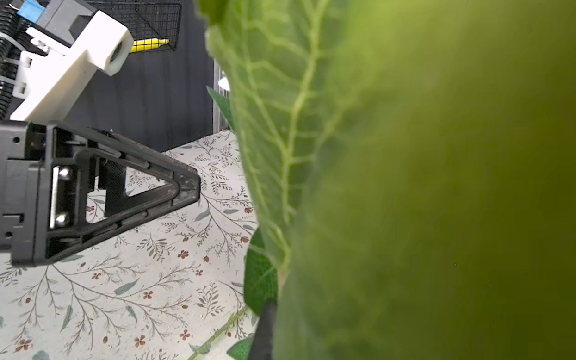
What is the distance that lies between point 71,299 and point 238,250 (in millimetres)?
241

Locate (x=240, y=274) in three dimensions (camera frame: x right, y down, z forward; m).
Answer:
(-0.076, 0.138, 0.519)

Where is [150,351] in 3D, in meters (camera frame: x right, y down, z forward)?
(-0.172, 0.197, 0.416)

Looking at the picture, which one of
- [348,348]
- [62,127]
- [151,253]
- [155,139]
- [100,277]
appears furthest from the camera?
[155,139]

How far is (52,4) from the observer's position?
18.5 cm

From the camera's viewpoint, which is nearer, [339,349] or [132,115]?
[339,349]

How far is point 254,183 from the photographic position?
0.076 m

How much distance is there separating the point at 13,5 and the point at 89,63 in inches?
2.21

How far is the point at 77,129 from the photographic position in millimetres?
157

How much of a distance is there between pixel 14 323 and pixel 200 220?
0.905ft

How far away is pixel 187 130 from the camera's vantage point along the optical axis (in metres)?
0.853

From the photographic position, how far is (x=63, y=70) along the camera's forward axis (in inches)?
7.37

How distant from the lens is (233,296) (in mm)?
491

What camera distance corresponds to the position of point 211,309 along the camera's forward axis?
469 millimetres

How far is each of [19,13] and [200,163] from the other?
558mm

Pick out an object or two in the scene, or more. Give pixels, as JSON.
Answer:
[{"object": "big green leaf", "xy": [486, 158]}]

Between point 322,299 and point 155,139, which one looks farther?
point 155,139

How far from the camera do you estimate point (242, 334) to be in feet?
1.470
